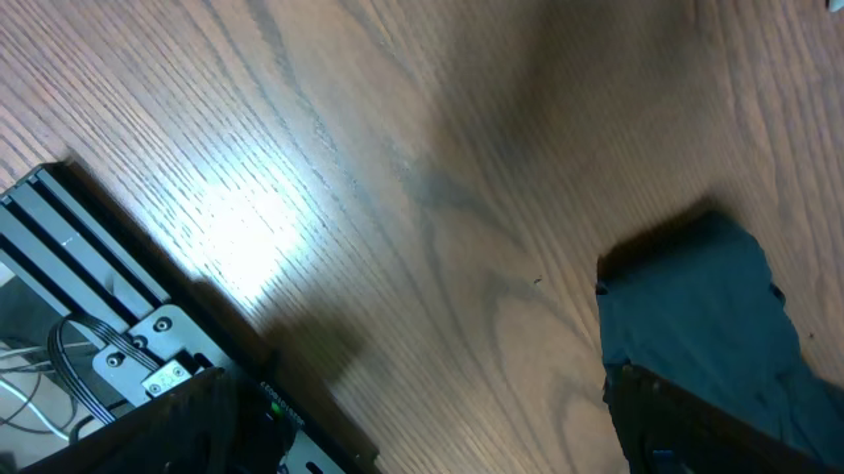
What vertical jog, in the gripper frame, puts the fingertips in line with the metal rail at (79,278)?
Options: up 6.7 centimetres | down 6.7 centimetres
down 6.7 centimetres
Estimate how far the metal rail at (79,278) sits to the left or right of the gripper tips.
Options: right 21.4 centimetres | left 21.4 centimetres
left 21.4 centimetres
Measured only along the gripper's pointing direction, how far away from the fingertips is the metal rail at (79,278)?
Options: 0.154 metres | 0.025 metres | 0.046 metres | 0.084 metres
0.154 metres
